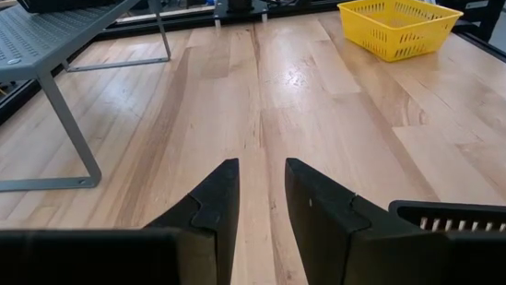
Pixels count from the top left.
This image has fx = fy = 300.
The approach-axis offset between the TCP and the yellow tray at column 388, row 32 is 13 inches.
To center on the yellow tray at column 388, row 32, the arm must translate right.
